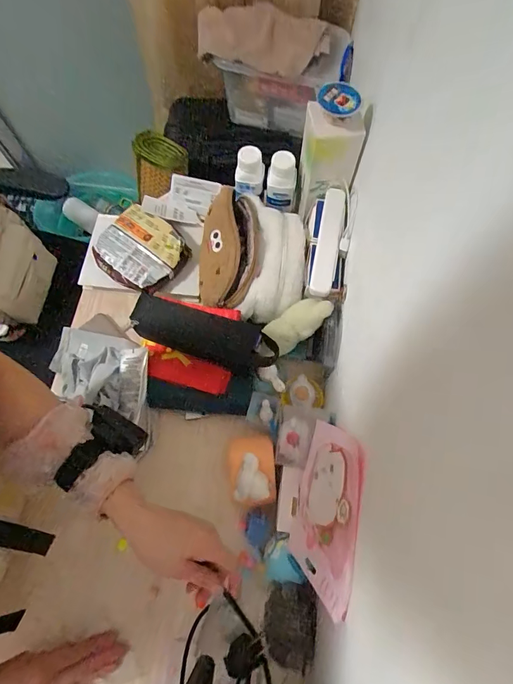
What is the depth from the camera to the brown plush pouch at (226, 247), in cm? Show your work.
Edge pixels: (229, 186), (218, 307)
Real size parallel to the image plane ≈ 20.1 cm
Size in the image = √((229 − 218)² + (307 − 186)²) = 121 px
Focal length ≈ 380 px
Depth = focal length × real size / size in the image = 380 × 20.1 / 121 = 63.1 cm
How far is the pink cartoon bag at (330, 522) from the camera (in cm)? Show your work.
Edge pixels: (341, 428), (322, 605)
Real size parallel to the image plane ≈ 20.0 cm
Size in the image = √((341 − 322)² + (605 − 428)²) = 178 px
Depth = focal length × real size / size in the image = 380 × 20.0 / 178 = 42.7 cm
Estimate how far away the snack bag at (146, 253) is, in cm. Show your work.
Edge pixels: (109, 224), (170, 281)
Real size parallel to the image plane ≈ 14.4 cm
Size in the image = √((170 − 109)² + (281 − 224)²) = 83 px
Depth = focal length × real size / size in the image = 380 × 14.4 / 83 = 65.9 cm
